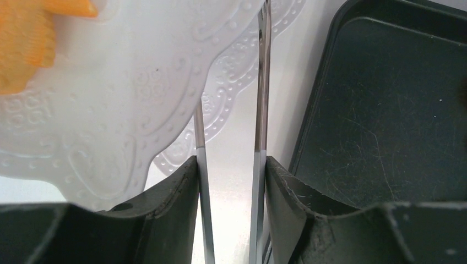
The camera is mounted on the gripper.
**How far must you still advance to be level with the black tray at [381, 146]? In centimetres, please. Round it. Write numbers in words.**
Six centimetres

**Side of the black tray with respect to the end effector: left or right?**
Right

